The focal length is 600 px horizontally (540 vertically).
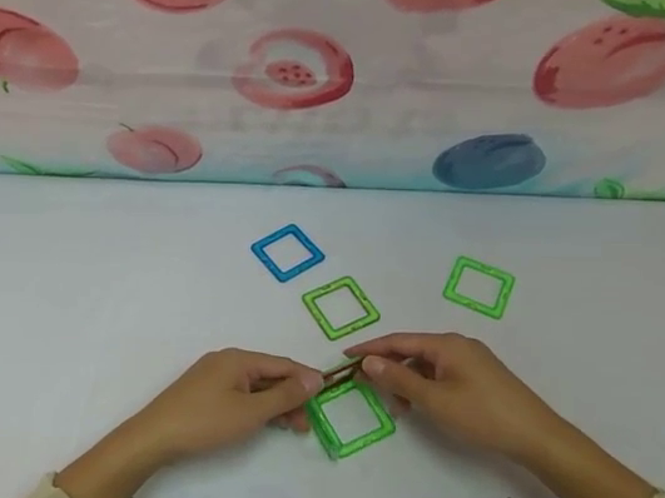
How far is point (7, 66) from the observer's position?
1.459ft

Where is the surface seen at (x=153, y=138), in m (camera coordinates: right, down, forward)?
(-0.171, -0.116, 0.548)

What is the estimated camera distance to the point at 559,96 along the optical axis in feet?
1.672

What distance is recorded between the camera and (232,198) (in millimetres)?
663

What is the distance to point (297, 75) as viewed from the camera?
0.469 meters

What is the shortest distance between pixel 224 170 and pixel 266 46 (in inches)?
7.87

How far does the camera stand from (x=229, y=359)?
46.1cm

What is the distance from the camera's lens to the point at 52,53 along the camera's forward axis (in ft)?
1.406

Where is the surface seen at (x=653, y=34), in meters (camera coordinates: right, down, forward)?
(0.221, -0.168, 0.444)

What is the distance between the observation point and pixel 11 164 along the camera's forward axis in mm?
596

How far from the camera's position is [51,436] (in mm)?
477

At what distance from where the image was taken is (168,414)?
0.419 metres

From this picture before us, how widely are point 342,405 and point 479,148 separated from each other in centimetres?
28.9

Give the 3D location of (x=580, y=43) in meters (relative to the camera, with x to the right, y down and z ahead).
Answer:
(0.178, -0.167, 0.455)

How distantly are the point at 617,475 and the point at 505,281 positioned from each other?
0.222 m
